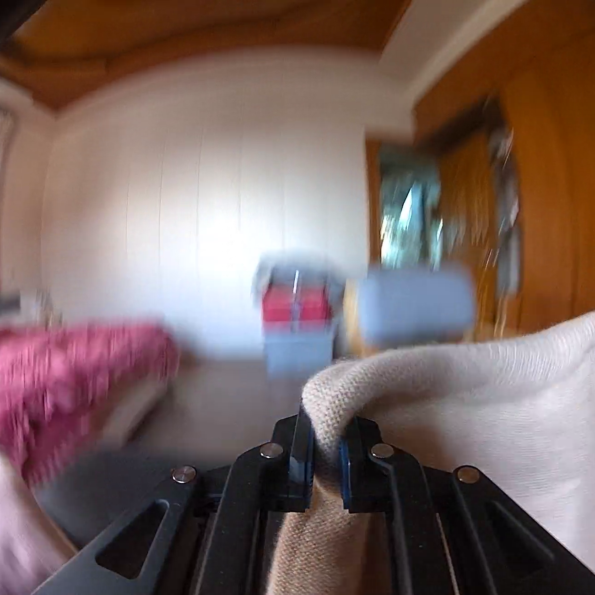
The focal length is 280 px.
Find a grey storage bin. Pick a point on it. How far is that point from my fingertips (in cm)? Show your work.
Where the fingertips would meet: at (324, 389), depth ≈ 13.1 cm
Grey storage bin: at (302, 352), depth ≈ 215.1 cm
Forward = object depth - fingertip depth = 215.1 - 13.1 = 202.0 cm
Right of the fingertips ≈ -17.5 cm
Down from the fingertips ≈ 23.8 cm
Distance = √(forward² + right² + down²) = √(202.0² + (-17.5)² + 23.8²) = 204.1 cm
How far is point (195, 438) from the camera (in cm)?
128.4
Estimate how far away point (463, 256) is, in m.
2.28
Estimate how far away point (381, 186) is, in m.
2.40
